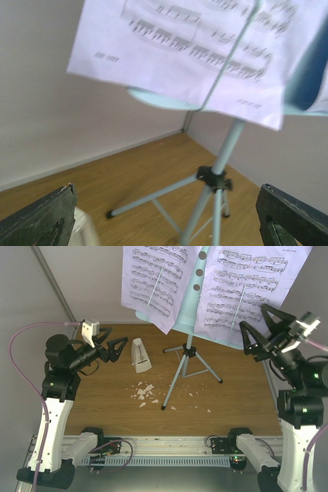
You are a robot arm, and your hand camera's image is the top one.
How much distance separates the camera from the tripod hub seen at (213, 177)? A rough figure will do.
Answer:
around 38 cm
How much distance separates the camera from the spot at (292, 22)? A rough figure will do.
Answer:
around 19 cm
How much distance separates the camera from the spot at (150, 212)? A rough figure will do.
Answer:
around 59 cm
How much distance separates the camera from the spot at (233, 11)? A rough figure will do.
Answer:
around 18 cm
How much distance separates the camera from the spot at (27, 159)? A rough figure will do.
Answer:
around 58 cm
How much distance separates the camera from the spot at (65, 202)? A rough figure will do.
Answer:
around 9 cm
